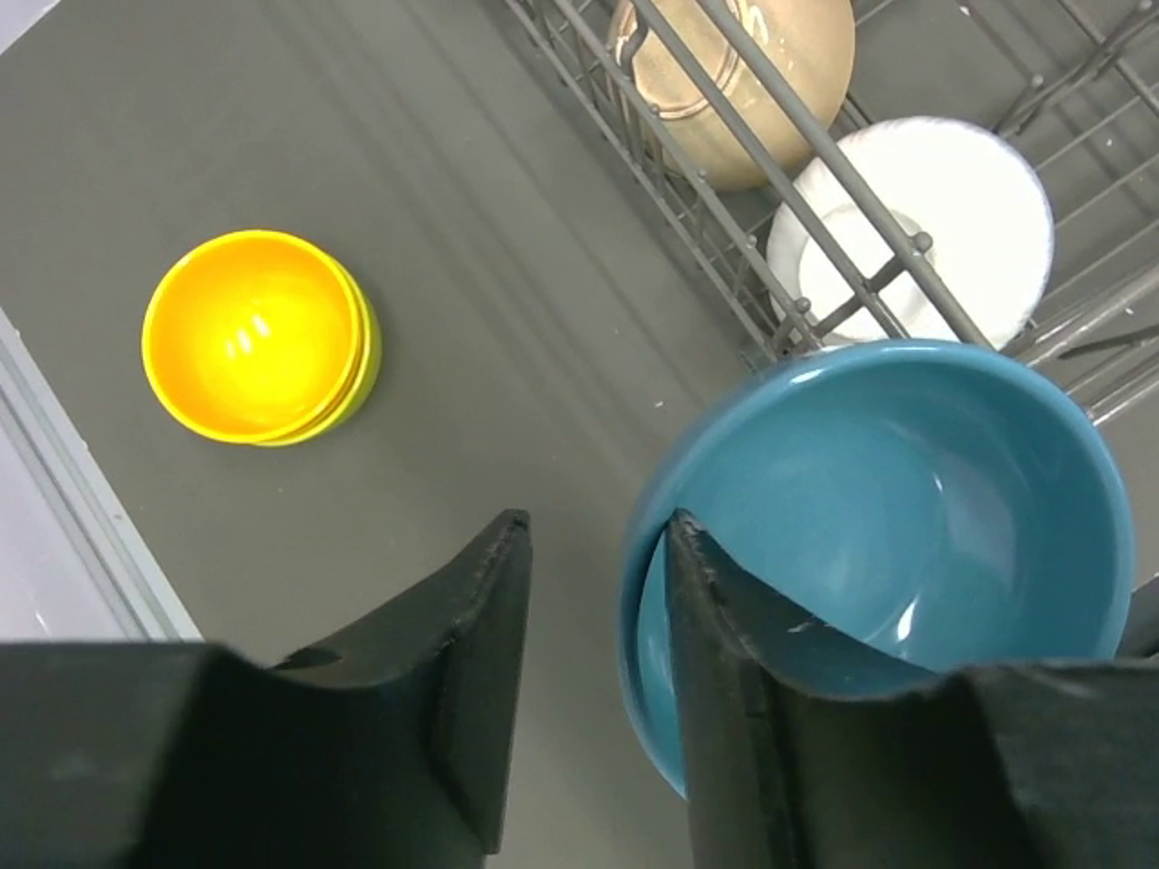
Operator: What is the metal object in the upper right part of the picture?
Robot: A wire dish rack
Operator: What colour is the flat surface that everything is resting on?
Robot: The surface is grey.
Operator: Looking at the picture, what's the actual width of the yellow-green bowl at (256, 335)?
Robot: Around 118 mm across.
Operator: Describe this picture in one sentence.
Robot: A gripper's dark jaws are around the rim of a blue bowl above a grey surface, with small stacked yellow and green bowls to the left and a metal wire rack holding dishes at the upper right.
